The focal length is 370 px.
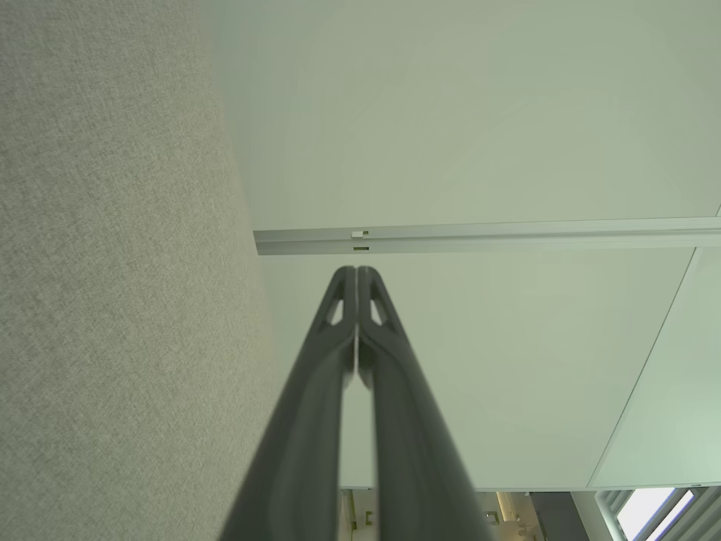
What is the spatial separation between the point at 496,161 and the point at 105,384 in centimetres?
68.2

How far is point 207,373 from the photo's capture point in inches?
12.17

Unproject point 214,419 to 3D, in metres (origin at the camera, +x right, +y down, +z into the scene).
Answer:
(-0.129, 0.133, 0.321)

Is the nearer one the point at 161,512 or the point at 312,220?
the point at 161,512

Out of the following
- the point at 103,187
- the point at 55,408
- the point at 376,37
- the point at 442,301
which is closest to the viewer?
the point at 55,408

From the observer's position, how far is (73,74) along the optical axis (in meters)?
0.17

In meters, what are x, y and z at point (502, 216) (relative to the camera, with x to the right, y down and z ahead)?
(0.284, -0.110, 0.739)

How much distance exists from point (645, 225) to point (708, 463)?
0.86 meters

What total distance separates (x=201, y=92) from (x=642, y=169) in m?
0.75

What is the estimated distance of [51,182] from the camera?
0.523 feet

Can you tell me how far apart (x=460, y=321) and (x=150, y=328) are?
0.76 metres

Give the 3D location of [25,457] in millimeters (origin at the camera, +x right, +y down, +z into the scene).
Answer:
(-147, 83, 150)

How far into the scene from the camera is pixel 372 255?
0.81 metres

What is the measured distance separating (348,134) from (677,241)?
685 mm

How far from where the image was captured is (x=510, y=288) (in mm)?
822

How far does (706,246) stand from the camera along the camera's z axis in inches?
28.71

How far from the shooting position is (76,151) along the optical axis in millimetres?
172

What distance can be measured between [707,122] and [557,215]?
277 millimetres

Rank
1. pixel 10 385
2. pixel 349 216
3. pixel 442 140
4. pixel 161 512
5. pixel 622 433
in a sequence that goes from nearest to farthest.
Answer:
pixel 10 385 → pixel 161 512 → pixel 442 140 → pixel 349 216 → pixel 622 433

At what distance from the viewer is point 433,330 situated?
90.7 cm

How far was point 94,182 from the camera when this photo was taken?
184 mm

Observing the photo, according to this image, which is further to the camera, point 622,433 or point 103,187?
point 622,433
